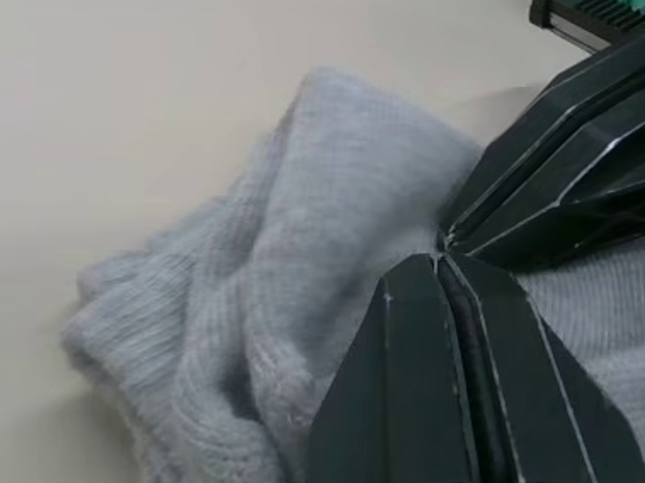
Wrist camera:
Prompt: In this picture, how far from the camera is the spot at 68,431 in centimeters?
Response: 10.1

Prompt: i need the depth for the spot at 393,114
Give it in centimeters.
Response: 11.5

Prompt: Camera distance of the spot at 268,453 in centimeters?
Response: 7.7

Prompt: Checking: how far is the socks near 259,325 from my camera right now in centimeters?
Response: 8.5

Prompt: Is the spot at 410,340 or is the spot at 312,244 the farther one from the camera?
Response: spot at 312,244

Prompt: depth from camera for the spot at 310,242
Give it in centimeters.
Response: 9.5

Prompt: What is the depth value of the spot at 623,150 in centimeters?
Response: 10.9

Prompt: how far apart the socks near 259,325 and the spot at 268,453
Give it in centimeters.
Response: 1.6

